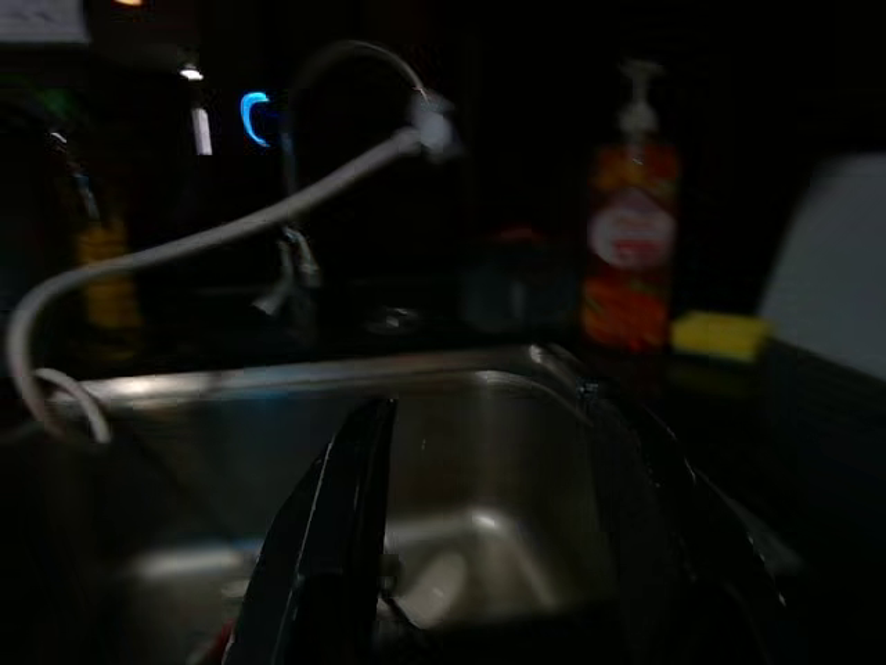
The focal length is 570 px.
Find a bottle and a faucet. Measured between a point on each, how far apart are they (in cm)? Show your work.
Bottle: at (631, 225), depth ≈ 57.3 cm
Faucet: at (299, 277), depth ≈ 59.7 cm
Gap across the image ≈ 34.8 cm
Depth gap = 59.7 − 57.3 = 2.4 cm
Distance = √(gap across the image² + depth gap²) = √(34.8² + 2.4²) = 34.9 cm
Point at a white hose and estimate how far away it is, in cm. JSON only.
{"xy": [404, 142], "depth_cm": 52.0}
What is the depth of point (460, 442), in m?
0.65
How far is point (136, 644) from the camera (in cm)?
52.8
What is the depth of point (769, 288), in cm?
63.3
